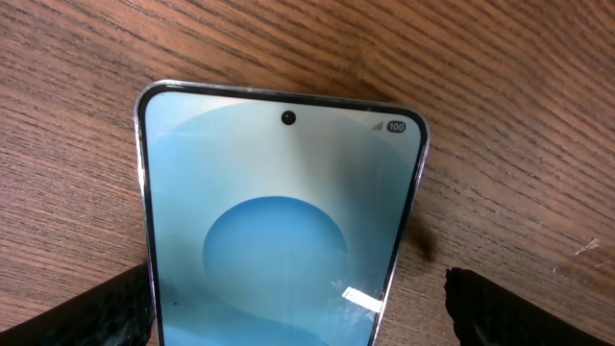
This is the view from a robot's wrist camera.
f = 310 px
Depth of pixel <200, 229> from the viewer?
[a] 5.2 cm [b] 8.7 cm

b

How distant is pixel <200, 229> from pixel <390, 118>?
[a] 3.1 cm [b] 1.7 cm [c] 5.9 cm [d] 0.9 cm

c

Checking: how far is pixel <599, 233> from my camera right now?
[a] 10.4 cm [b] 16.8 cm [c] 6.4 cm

a

